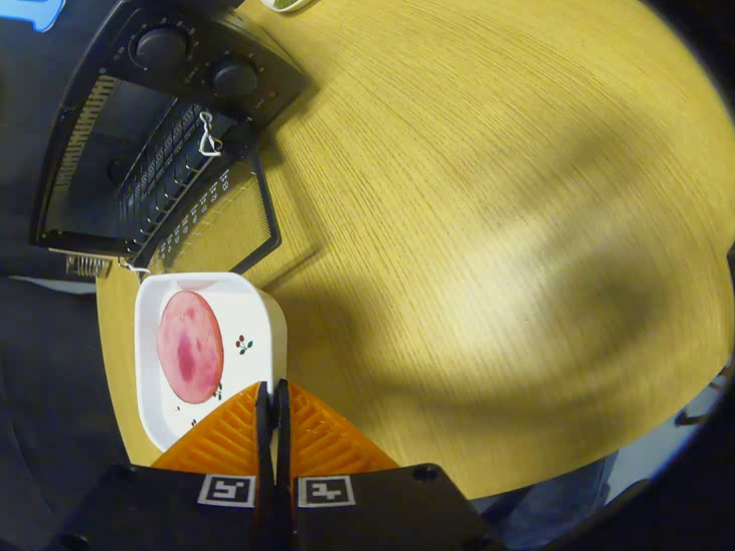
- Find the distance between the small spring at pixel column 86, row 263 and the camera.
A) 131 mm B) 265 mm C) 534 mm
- C
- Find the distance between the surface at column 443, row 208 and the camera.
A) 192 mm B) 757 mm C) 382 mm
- A
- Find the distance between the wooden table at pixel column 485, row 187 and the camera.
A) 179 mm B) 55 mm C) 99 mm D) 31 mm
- A
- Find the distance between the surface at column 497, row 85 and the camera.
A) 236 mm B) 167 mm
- B
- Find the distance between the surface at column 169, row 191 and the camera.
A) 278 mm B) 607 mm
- A
